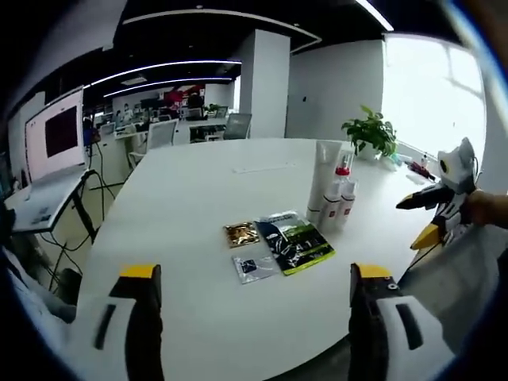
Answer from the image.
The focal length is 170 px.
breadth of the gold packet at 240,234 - 6.3 centimeters
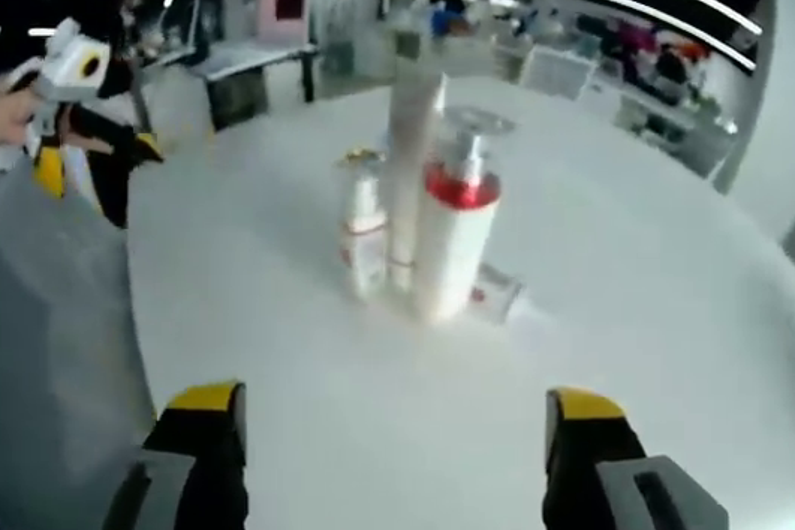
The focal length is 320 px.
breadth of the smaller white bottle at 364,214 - 3.1 centimeters
